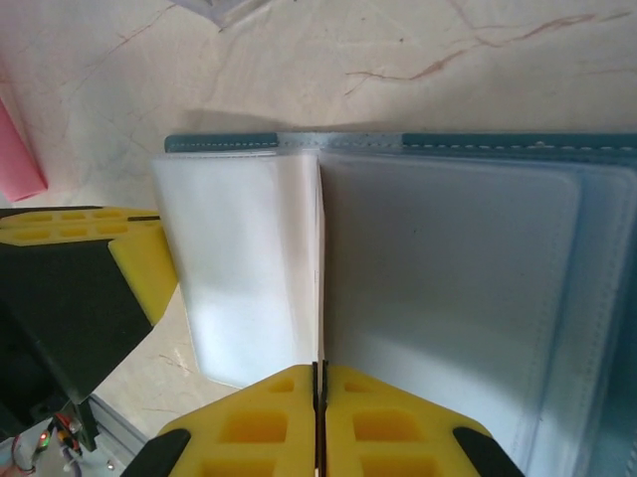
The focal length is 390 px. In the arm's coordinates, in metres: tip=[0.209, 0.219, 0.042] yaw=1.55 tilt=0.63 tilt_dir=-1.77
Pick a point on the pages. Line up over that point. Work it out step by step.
Pages: pixel (448, 279)
Going straight down, the gripper lands at: (382, 325)
Gap right in the image ≈ 0.019 m
Gap up in the image ≈ 0.020 m
Image right, in the arm's axes = (cos(yaw), sin(yaw)) = (cos(1.55), sin(1.55)) = (0.021, 1.000)
Image up, in the arm's axes = (-sin(yaw), cos(yaw)) = (-1.000, 0.021)
Move = gap right × image right + gap up × image up = 0.019 × (0.021, 1.000) + 0.020 × (-1.000, 0.021) = (-0.020, 0.019) m
New position = tip + move = (0.209, 0.219) + (-0.020, 0.019) = (0.189, 0.238) m
Length of the move = √((-0.020)² + 0.019²) = 0.028 m
Lined up already (within 0.02 m)? 0.028 ≥ 0.02, so no
